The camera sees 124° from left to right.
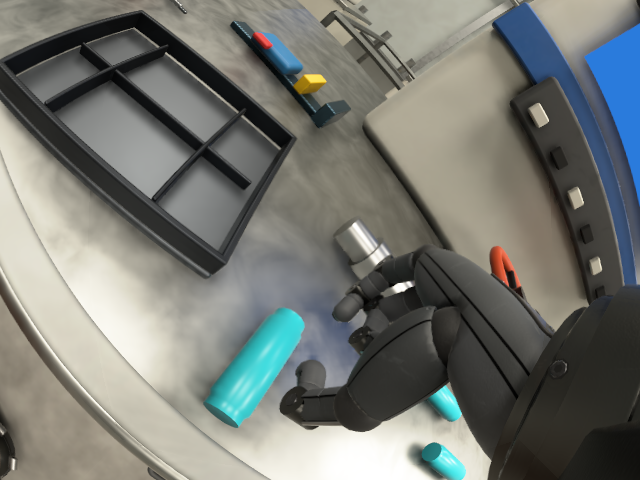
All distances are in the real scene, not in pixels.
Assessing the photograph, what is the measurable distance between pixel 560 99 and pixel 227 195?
49.9 cm

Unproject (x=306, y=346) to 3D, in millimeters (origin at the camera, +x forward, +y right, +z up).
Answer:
(236, -11, -89)

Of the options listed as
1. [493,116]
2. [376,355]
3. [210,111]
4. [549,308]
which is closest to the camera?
[376,355]

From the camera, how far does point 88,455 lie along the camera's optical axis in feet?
1.67

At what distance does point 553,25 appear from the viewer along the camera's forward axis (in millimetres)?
277

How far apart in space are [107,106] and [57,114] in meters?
0.04

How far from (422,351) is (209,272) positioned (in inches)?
6.11

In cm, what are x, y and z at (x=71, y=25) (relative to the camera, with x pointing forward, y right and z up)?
(17.0, -26.2, 22.6)

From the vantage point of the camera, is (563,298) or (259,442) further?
(563,298)

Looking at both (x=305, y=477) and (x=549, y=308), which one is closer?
(x=305, y=477)

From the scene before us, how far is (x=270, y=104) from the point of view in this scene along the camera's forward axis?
359mm

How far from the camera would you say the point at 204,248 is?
0.17 meters

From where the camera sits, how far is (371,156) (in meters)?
0.52

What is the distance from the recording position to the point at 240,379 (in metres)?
0.16

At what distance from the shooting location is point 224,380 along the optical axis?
155 mm

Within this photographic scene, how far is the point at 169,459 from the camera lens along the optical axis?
0.11m

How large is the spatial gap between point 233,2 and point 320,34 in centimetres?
35.8

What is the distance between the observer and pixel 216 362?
6.96 inches

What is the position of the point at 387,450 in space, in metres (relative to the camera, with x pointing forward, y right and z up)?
(0.241, 0.069, -0.214)

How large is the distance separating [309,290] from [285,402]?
0.537 feet

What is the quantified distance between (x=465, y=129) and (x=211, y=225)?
1.447ft

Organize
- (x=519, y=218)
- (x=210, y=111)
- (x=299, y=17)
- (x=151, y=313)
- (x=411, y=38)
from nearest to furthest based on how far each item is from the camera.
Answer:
1. (x=151, y=313)
2. (x=210, y=111)
3. (x=519, y=218)
4. (x=299, y=17)
5. (x=411, y=38)

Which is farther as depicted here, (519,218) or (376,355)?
(519,218)
